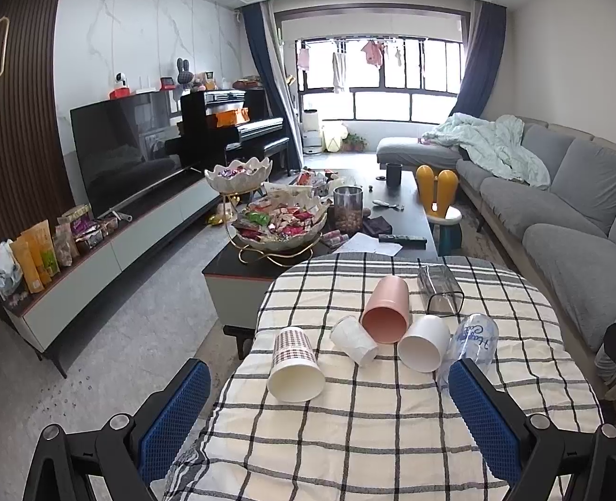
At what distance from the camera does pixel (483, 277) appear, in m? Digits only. 0.543
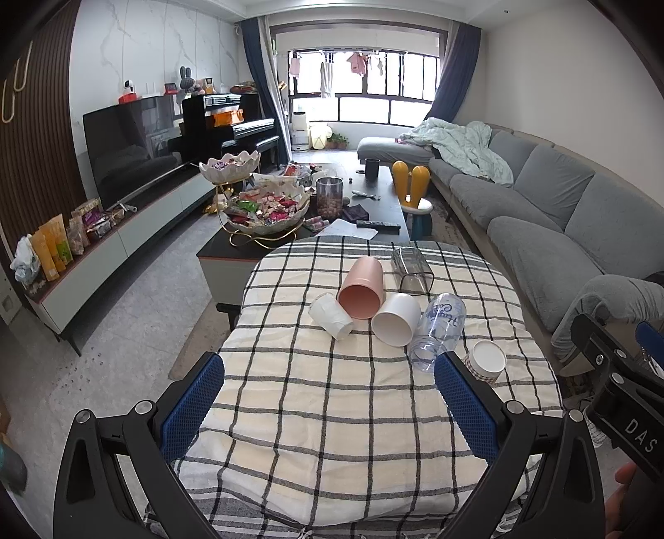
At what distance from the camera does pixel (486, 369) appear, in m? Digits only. 0.244
